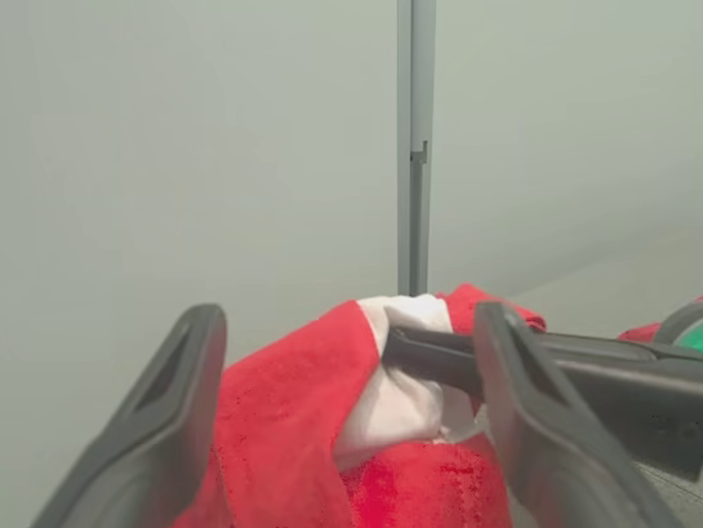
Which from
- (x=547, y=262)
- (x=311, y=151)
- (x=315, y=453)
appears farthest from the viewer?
(x=547, y=262)

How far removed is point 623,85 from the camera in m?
1.227

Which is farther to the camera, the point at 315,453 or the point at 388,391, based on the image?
the point at 388,391

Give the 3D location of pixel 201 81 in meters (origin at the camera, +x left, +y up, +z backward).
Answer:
(0.169, 0.206, -0.719)

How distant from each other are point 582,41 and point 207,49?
0.720m

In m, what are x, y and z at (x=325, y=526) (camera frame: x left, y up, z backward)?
(0.006, -0.060, -0.142)

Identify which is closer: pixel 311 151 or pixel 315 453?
pixel 315 453

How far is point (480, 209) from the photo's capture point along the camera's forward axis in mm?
1076

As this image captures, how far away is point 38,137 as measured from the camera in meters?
0.625

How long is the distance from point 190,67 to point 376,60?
27.2 centimetres

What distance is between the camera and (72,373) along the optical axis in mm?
702

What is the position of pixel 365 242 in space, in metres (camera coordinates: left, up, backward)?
(-0.022, 0.032, -0.936)

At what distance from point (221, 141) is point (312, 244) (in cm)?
19.8

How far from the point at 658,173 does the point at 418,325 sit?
1.413 metres

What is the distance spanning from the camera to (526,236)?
1177 mm

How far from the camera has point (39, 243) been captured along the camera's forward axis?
64.9 centimetres

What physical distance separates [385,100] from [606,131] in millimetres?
571

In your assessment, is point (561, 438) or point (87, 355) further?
point (87, 355)

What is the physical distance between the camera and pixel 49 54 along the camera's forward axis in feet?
2.015

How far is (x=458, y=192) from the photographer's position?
103.4cm

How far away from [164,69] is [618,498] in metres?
0.704

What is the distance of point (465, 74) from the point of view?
38.37 inches

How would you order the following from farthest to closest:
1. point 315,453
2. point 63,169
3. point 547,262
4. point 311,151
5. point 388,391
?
1. point 547,262
2. point 311,151
3. point 63,169
4. point 388,391
5. point 315,453
